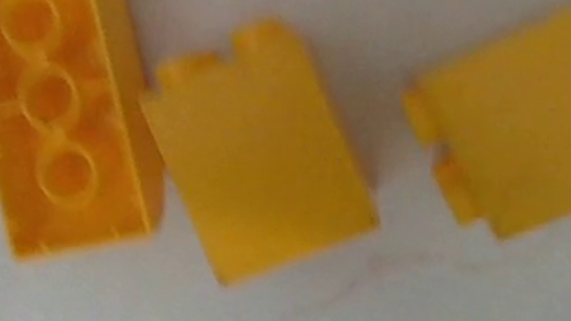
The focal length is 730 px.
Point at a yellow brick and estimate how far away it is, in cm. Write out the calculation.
Location: (266, 173)
Opposite edges: (178, 186), (334, 117)
Size in the image = √((334 - 178)² + (186 - 117)²) = 171 px
Real size ≈ 3.1 cm
Depth = focal length · real size / size in the image = 730 · 3.1 / 171 = 13.2 cm
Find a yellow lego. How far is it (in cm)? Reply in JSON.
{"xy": [570, 112], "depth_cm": 12.1}
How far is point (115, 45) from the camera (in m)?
0.149
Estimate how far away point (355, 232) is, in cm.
12.9
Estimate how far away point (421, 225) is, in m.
0.157
